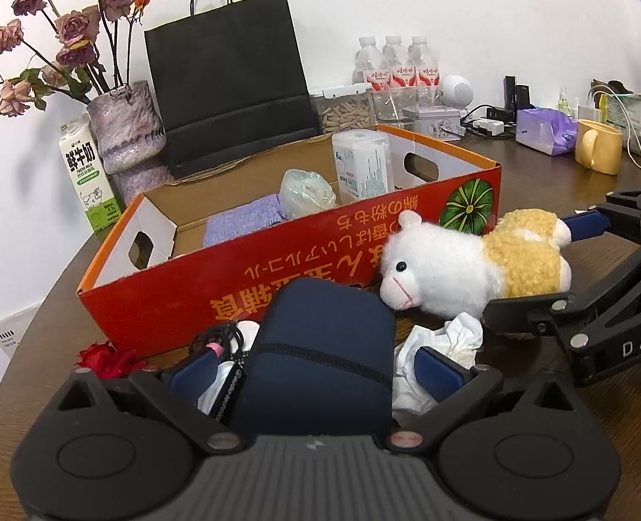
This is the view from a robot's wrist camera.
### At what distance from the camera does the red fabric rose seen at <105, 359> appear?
16.3 cm

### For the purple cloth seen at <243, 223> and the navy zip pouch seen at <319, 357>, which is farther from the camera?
the purple cloth

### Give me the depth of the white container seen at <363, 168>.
28.9 cm

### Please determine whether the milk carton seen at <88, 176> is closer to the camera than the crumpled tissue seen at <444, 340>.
no

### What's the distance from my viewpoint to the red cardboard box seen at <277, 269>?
19.2 cm

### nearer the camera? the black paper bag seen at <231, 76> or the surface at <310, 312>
the surface at <310, 312>

